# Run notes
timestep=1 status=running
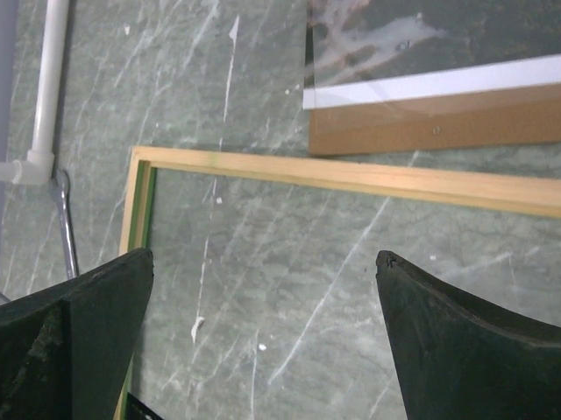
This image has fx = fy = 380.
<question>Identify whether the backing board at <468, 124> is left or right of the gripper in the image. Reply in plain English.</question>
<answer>Going by the photo, right.</answer>
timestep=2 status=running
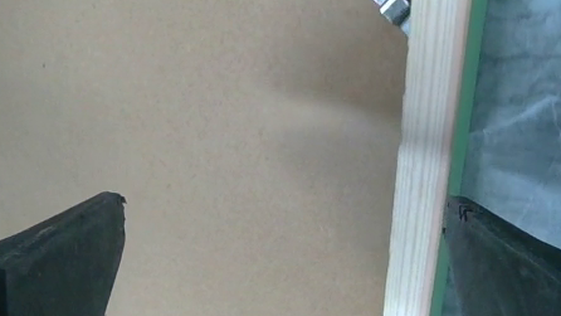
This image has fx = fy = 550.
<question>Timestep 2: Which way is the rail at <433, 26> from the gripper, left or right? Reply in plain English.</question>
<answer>Going by the photo, right.</answer>
